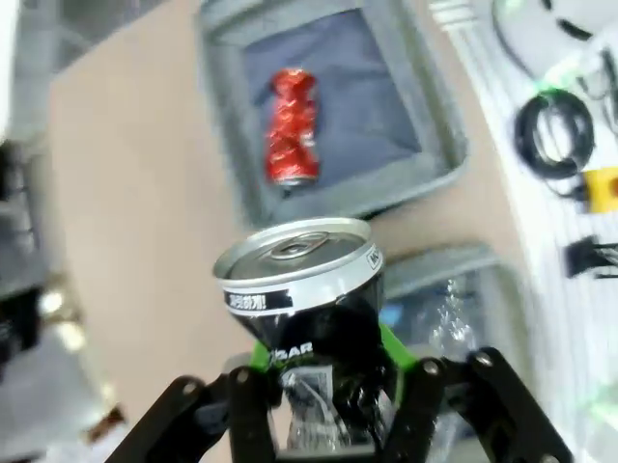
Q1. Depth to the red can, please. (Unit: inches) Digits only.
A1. 13.3

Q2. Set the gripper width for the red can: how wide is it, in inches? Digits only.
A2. 1.8

